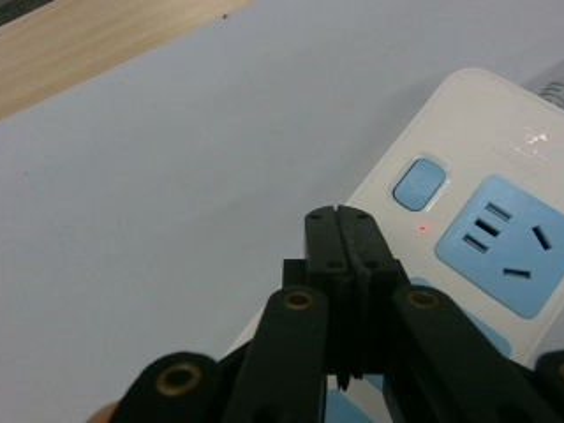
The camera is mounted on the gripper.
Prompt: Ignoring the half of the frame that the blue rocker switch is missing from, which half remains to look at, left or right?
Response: Right

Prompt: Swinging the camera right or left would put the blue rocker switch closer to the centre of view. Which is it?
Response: Right

